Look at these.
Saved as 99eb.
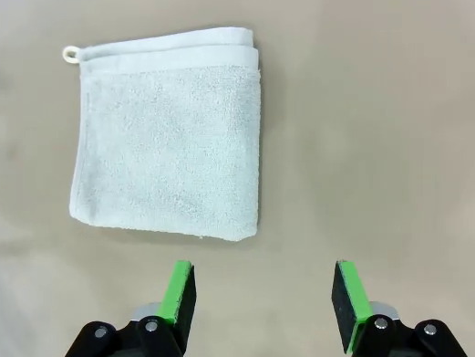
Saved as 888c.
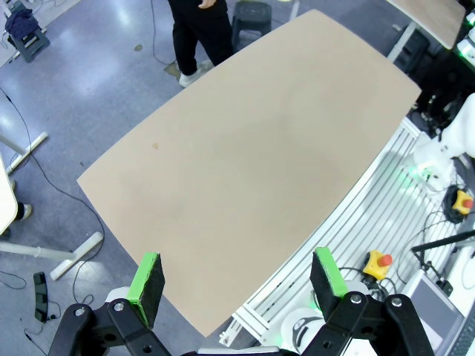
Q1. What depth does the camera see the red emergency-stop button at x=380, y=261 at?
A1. I'd estimate 742 millimetres.

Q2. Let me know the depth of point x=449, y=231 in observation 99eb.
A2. Somewhere near 273 millimetres.

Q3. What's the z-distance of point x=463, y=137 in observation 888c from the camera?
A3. About 659 millimetres from the camera.

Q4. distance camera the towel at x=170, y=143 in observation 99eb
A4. I'd estimate 301 millimetres.

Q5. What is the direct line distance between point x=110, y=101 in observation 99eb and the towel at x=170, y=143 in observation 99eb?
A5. It comes to 77 millimetres.

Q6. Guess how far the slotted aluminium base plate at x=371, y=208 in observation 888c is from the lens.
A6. I'd say 878 millimetres.

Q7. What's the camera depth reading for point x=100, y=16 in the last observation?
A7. It's roughly 2228 millimetres from the lens.

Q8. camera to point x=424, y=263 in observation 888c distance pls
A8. 786 millimetres.

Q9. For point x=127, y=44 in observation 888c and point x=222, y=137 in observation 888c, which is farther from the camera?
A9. Point x=127, y=44 in observation 888c lies farther out.

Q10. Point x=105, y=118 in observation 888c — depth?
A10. It's 1831 millimetres away.

